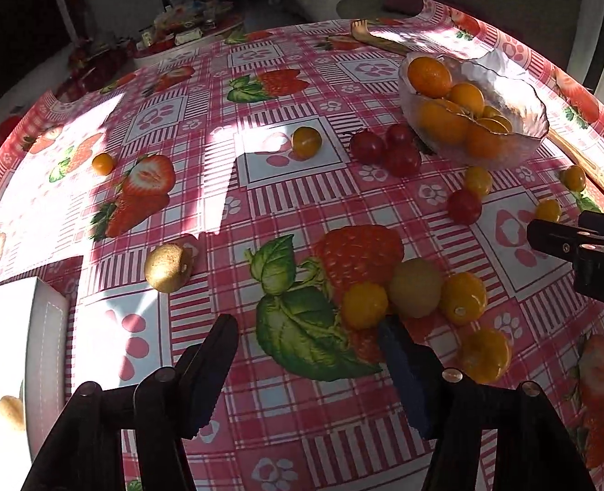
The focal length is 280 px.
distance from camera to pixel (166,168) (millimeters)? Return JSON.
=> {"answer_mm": 203}
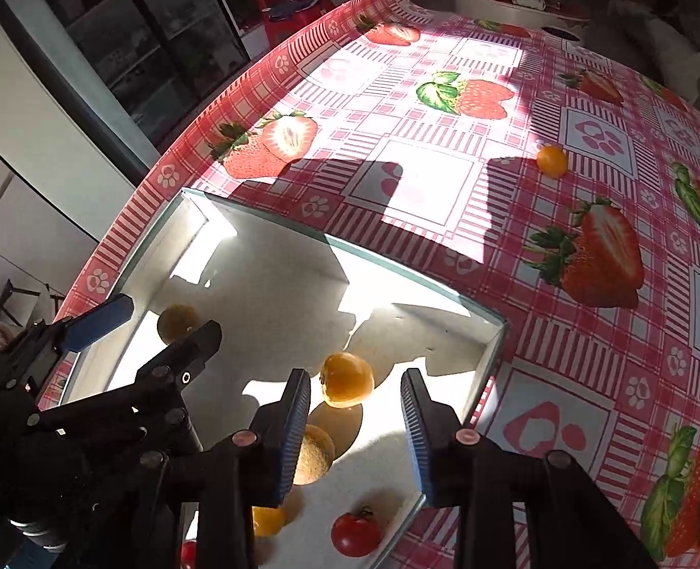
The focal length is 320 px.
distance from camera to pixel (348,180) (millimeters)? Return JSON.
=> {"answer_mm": 205}
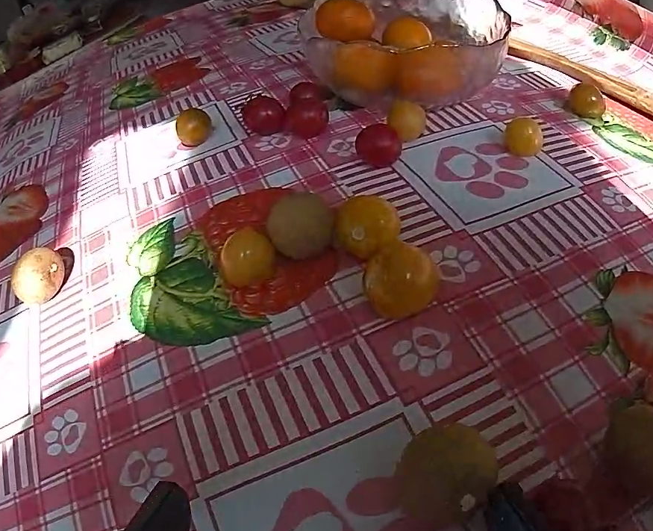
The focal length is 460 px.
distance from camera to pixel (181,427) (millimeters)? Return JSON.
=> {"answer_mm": 135}
